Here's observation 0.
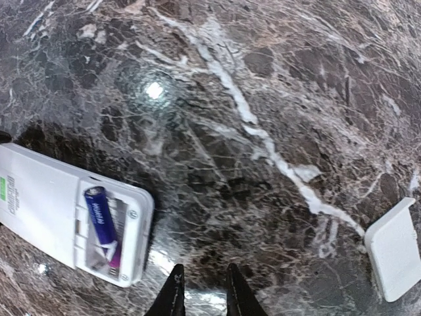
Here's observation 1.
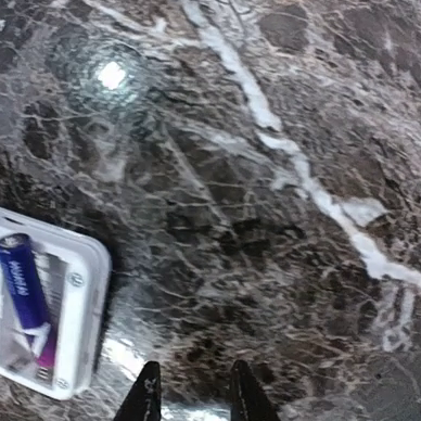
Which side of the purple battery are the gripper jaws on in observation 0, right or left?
right

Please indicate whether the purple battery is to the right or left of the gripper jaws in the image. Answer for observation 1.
left

